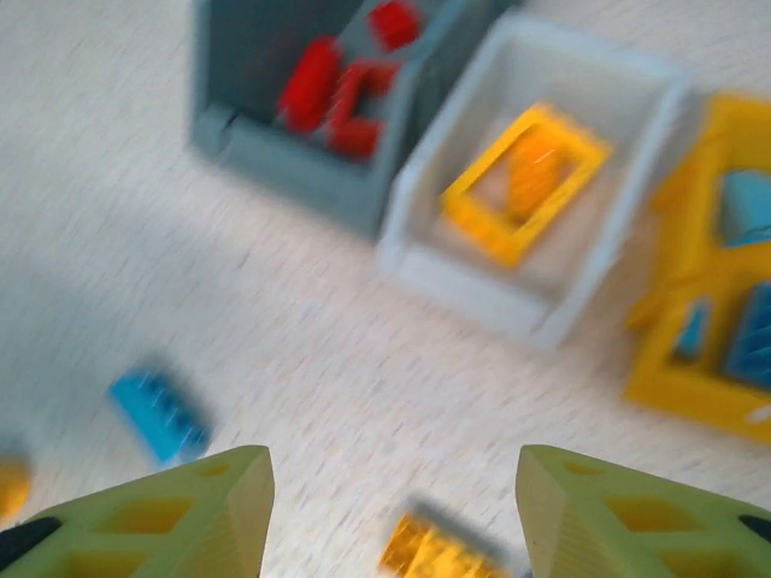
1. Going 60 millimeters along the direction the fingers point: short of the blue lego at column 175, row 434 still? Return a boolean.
True
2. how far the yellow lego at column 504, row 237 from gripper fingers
227 millimeters
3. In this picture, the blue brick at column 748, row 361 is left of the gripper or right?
Right
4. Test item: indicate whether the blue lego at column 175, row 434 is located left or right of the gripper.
Left
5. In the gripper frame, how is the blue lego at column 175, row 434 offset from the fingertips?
Left by 126 millimeters / down by 123 millimeters / forward by 141 millimeters
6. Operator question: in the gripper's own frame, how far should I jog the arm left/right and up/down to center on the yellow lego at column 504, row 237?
Right by 71 millimeters / down by 27 millimeters
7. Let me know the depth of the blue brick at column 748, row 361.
262 millimeters
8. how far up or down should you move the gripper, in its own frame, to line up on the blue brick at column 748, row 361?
Down by 78 millimeters
